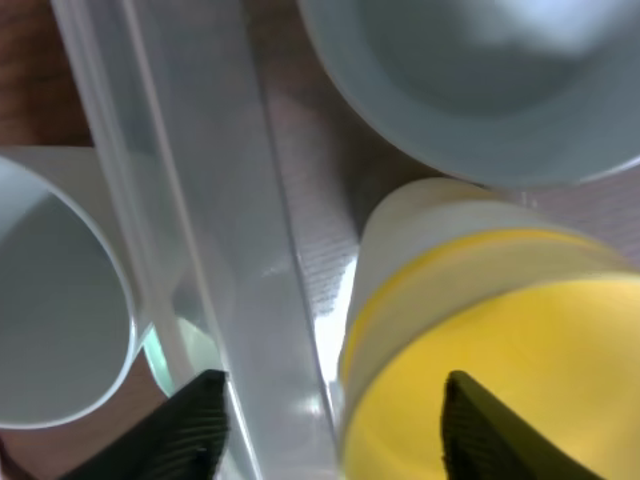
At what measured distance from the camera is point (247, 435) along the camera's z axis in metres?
0.220

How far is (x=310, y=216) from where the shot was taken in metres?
0.183

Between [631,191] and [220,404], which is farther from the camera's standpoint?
[631,191]

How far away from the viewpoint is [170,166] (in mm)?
178

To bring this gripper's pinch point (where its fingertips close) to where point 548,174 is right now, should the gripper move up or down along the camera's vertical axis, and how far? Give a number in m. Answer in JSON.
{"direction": "up", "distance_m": 0.053}

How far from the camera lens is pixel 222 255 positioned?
0.189 meters

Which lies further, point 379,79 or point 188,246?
point 188,246

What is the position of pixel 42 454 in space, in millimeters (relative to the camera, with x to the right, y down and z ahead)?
(-147, 113, 228)

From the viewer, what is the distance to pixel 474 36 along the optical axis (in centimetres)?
15.8

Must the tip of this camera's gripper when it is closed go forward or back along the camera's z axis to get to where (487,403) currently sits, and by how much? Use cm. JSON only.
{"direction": "back", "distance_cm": 2.2}

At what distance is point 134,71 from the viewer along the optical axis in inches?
6.56

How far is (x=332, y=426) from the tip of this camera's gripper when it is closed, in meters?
0.135

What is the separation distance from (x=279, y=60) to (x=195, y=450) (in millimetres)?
136

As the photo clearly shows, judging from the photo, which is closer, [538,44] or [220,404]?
[220,404]

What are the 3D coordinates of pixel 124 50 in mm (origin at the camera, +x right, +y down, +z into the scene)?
(-74, -72, 164)

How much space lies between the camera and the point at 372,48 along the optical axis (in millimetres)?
160

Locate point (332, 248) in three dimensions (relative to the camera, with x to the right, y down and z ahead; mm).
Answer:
(6, 4, 187)

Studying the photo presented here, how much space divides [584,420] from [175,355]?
0.167m

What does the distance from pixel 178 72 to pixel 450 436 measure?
0.508ft

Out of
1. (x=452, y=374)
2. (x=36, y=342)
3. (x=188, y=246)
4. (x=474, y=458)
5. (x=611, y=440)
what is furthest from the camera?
(x=188, y=246)

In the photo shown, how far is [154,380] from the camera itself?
212 millimetres

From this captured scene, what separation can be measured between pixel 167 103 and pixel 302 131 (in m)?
0.054

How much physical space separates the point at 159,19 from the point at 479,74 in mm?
121

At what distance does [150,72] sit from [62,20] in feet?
0.119

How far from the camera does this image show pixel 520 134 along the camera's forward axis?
0.155 meters

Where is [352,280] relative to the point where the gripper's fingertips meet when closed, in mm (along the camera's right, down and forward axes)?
(14, -16, 95)

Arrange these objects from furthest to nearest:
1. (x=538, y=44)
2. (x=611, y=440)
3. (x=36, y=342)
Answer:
1. (x=538, y=44)
2. (x=36, y=342)
3. (x=611, y=440)
